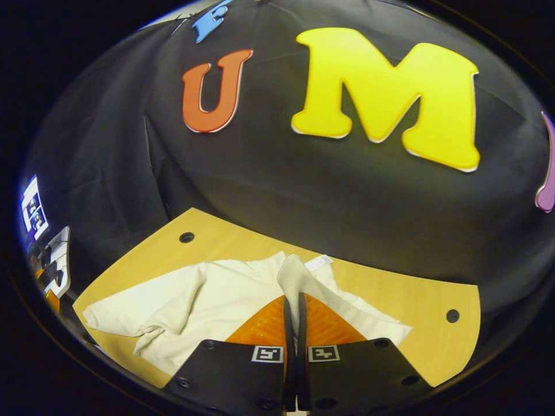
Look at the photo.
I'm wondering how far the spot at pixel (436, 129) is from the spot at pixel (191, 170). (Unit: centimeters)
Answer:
72.5
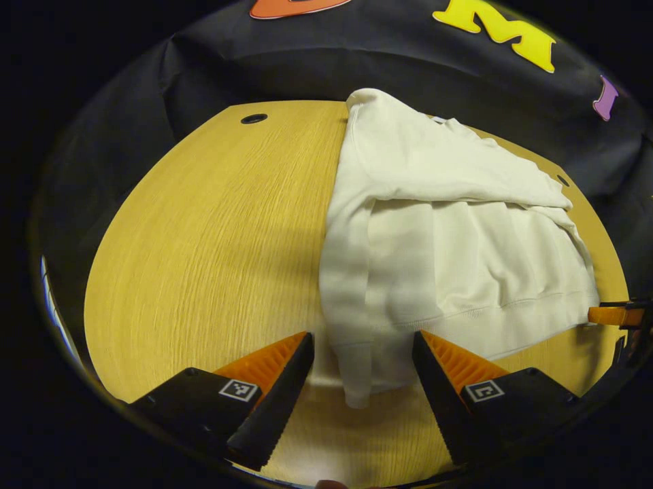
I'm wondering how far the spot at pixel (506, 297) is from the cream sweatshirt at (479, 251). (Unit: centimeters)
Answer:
5.3
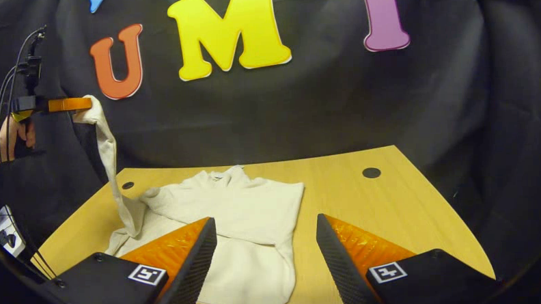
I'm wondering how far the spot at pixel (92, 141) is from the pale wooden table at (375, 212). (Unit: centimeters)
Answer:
120.3
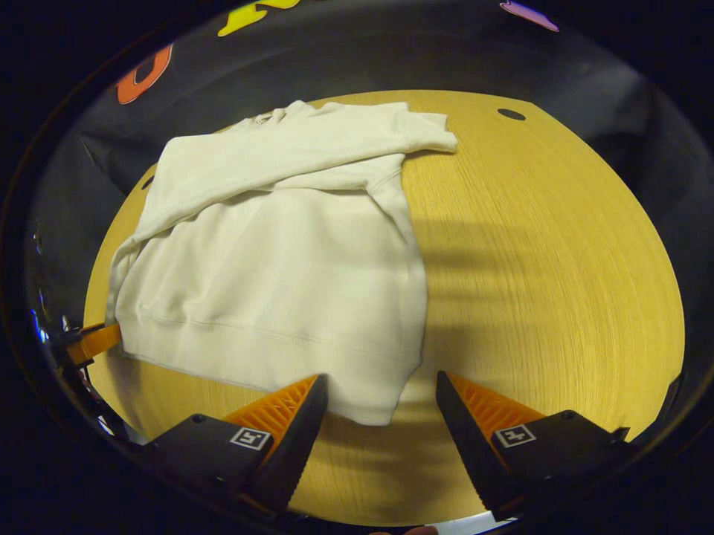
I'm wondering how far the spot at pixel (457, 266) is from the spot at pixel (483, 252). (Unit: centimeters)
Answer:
3.0
